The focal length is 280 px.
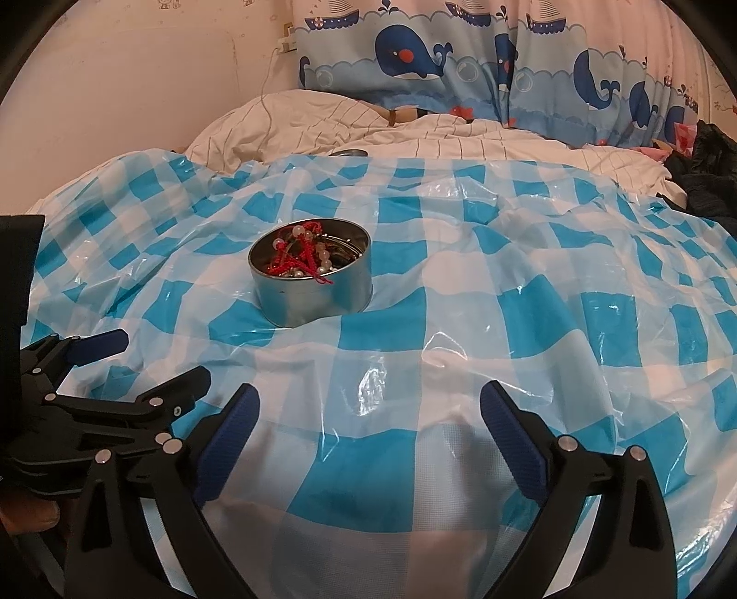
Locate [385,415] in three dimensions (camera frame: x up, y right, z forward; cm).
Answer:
(-5.8, 0.8, 14.8)

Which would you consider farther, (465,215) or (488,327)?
(465,215)

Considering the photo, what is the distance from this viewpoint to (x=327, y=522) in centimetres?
9.8

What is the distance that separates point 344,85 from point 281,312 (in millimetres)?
1024

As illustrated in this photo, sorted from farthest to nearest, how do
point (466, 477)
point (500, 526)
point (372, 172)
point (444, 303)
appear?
1. point (372, 172)
2. point (444, 303)
3. point (466, 477)
4. point (500, 526)

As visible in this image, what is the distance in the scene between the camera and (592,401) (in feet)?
0.351

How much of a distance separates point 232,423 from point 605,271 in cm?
25.5

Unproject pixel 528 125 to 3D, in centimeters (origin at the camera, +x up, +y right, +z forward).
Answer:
(61.5, 53.0, 68.9)

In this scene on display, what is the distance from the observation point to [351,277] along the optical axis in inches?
7.75

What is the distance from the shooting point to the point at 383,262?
269 mm

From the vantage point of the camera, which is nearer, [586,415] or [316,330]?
[586,415]

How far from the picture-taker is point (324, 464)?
0.426 ft

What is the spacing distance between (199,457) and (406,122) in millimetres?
1003

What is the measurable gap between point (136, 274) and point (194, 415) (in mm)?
225

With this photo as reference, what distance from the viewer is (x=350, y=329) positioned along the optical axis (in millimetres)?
187

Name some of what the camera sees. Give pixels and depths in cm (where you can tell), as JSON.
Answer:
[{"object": "jewelry", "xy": [304, 261], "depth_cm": 20.3}, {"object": "tin", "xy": [313, 295], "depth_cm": 19.0}, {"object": "whale-print curtain", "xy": [415, 55]}, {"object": "cable", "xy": [261, 96]}]

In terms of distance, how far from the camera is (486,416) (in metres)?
0.103

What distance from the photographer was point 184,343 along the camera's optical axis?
0.204m
